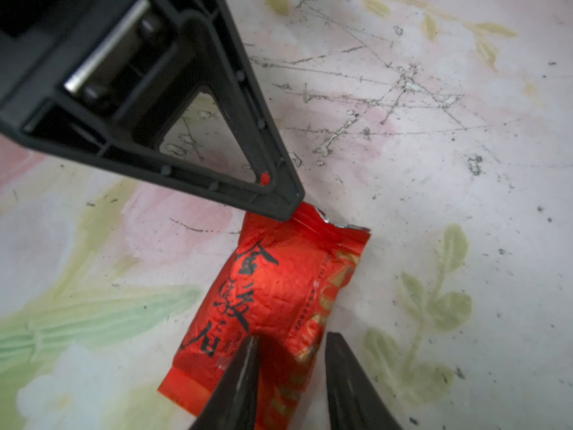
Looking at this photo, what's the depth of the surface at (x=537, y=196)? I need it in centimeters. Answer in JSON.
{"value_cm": 13.2}
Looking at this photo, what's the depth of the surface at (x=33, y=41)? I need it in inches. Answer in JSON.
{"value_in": 2.1}
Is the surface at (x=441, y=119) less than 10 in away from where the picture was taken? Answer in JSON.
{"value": true}
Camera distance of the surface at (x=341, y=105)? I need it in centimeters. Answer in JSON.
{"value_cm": 15.8}
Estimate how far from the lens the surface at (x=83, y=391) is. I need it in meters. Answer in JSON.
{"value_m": 0.116}
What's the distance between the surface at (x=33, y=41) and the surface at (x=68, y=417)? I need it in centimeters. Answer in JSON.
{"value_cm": 14.2}
